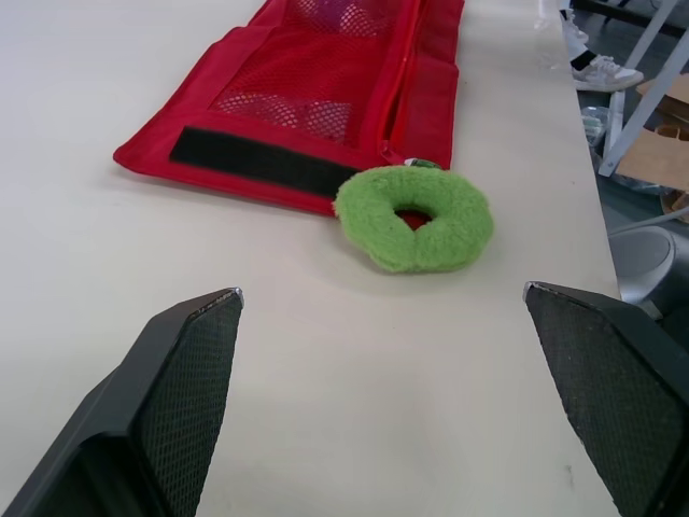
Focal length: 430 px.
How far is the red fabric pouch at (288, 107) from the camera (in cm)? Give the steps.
Physical span ~ 18.4 cm
Opposite edges: (164, 107), (453, 107)
Apparent span = 453 - 164 = 289 px
Depth = focal length * physical span / apparent span = 430 * 18.4 / 289 = 27.4 cm
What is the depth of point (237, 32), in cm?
30.8
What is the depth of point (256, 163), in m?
0.220
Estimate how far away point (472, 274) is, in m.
0.200
